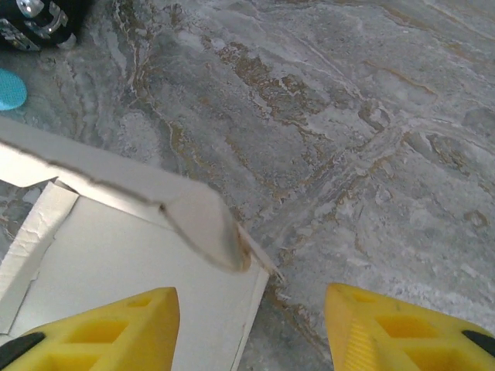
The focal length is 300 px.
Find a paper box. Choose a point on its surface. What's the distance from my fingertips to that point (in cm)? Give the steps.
Where the fingertips would meet: pixel (251, 300), depth ≈ 9.3 cm
Paper box: pixel (117, 228), depth ≈ 26.2 cm
Ahead = object depth - fingertip depth = 26.2 - 9.3 = 16.9 cm
Right of the fingertips ≈ -11.5 cm
Down from the fingertips ≈ 0.2 cm
Straight-line distance = √(ahead² + right² + down²) = √(16.9² + (-11.5)² + 0.2²) = 20.4 cm
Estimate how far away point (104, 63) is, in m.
0.322
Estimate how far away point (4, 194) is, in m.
0.297
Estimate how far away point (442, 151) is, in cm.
22.7
